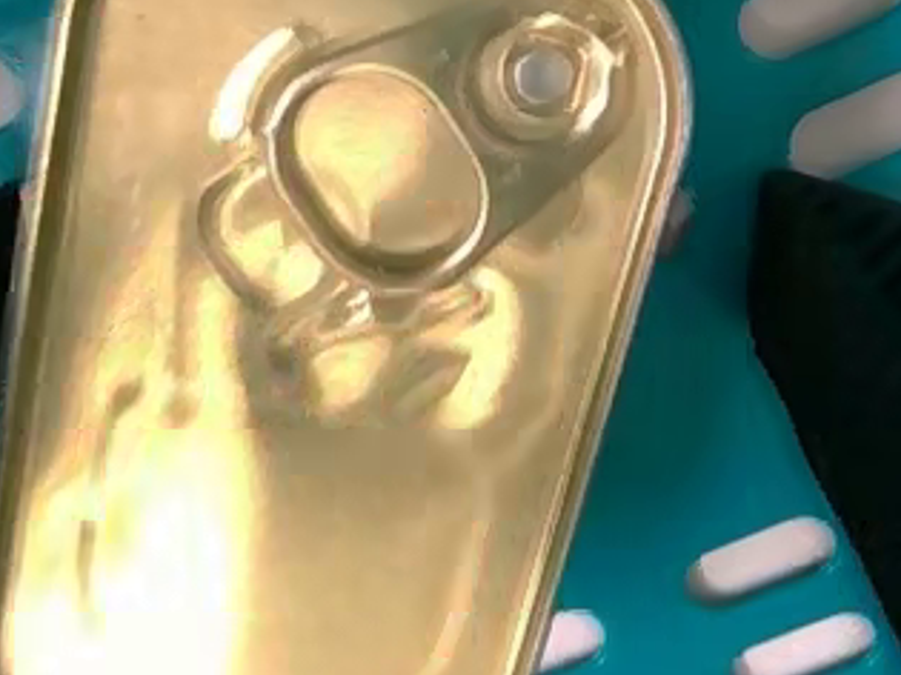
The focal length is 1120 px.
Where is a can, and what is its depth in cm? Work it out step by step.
Location: (367, 121)
Endpoints: (16, 297), (597, 439)
Size in pixels = √((597 - 16)² + (439 - 297)²) = 598 px
Actual size ≈ 5.8 cm
Depth = focal length × actual size / size in pixels = 1120 × 5.8 / 598 = 10.9 cm
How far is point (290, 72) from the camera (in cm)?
10.4
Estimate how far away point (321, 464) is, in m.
0.108
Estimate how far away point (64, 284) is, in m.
0.108
